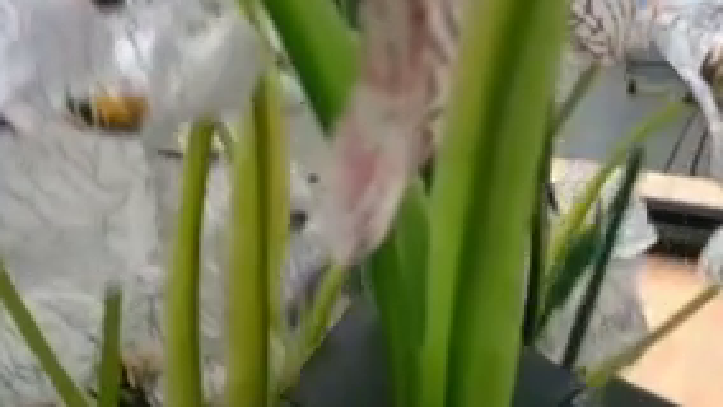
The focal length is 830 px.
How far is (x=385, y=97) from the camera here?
0.227 ft

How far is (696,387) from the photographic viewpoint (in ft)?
1.741

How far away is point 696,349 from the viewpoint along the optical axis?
569mm

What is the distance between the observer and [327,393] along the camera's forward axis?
0.076 meters
